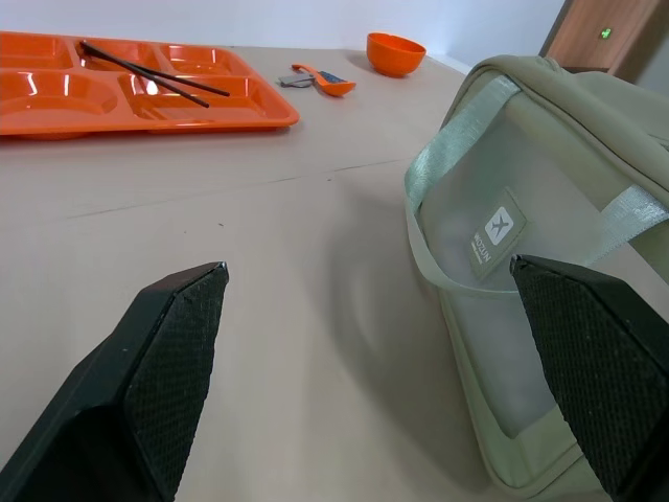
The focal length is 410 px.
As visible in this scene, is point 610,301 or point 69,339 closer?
point 610,301

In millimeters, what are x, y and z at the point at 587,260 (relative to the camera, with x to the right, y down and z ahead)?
(103, 3, 171)

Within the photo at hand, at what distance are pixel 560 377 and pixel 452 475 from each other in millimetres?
147

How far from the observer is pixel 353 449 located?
0.665 feet

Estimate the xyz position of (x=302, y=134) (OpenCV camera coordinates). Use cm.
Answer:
(-4.0, -13.0, 45.3)

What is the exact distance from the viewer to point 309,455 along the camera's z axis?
196 mm

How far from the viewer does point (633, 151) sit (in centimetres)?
16.5

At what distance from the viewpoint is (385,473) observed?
196mm

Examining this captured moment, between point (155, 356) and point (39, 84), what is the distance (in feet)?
1.419

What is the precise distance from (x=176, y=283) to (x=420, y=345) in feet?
0.662

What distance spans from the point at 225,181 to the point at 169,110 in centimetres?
14.8

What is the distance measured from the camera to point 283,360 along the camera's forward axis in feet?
0.760

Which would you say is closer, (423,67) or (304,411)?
(304,411)

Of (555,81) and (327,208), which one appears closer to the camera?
(555,81)

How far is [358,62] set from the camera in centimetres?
74.4

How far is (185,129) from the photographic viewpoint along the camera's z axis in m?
0.389

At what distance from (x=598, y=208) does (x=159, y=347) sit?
6.96 inches

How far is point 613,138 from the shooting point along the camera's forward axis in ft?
0.569

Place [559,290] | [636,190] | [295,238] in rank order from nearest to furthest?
[559,290] < [636,190] < [295,238]

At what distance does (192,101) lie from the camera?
451 mm

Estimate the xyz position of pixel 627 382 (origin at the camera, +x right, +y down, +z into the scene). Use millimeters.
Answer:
(44, 20, 63)

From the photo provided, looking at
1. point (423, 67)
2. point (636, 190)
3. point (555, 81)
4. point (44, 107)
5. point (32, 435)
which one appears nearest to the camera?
point (32, 435)

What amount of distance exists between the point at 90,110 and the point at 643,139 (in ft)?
1.458
